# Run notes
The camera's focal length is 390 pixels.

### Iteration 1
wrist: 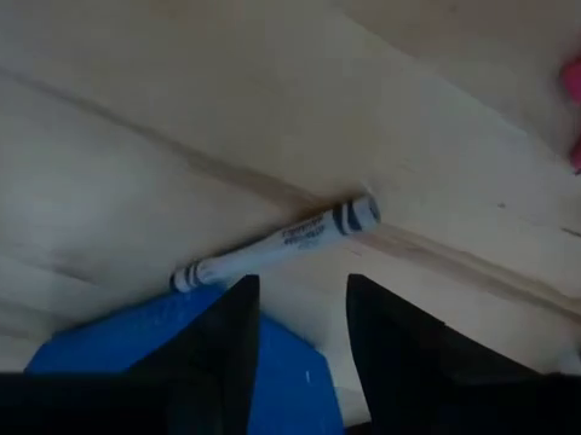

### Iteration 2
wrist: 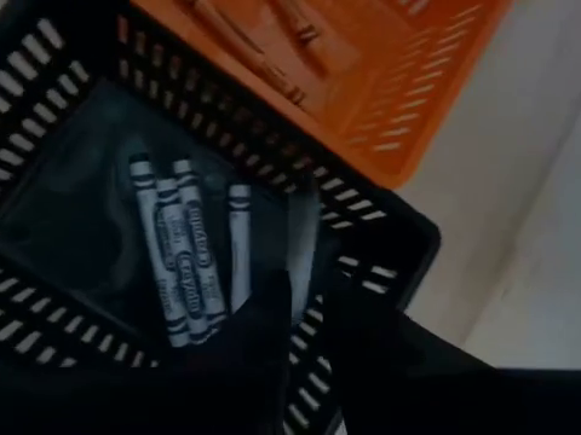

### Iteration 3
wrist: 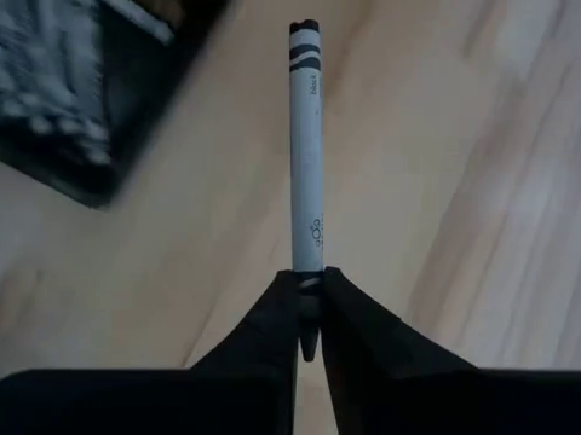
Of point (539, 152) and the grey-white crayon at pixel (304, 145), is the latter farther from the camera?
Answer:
No
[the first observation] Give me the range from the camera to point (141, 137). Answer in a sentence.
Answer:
The depth of point (141, 137) is 9.7 cm.
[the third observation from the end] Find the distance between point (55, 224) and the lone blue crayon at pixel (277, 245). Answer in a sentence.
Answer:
The Euclidean distance from point (55, 224) to the lone blue crayon at pixel (277, 245) measures 7.5 cm.
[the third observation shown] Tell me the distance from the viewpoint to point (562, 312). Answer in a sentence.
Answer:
Point (562, 312) is at a depth of 31.9 cm.
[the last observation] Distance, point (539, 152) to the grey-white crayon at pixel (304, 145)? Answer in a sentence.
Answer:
The distance from point (539, 152) to the grey-white crayon at pixel (304, 145) is 28.9 cm.
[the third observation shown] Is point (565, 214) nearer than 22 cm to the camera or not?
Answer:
No
